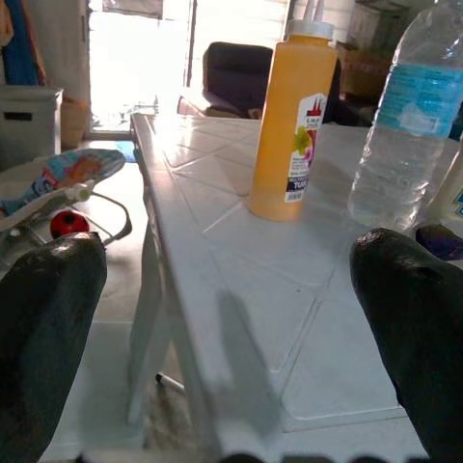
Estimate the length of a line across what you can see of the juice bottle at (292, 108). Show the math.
True size: about 5.1 cm
Edges: (265, 103), (323, 115)
Apparent size = sqrt((323 - 265)^2 + (115 - 103)^2) = 59 px
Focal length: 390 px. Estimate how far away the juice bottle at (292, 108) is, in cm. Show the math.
Depth = focal length * true size / apparent size = 390 * 5.1 / 59 = 33.7 cm
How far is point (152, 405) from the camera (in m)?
0.964
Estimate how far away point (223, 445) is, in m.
0.161
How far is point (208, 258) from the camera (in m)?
0.298
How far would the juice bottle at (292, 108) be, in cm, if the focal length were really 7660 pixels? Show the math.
Depth = focal length * true size / apparent size = 7660 * 5.1 / 59 = 662.1 cm
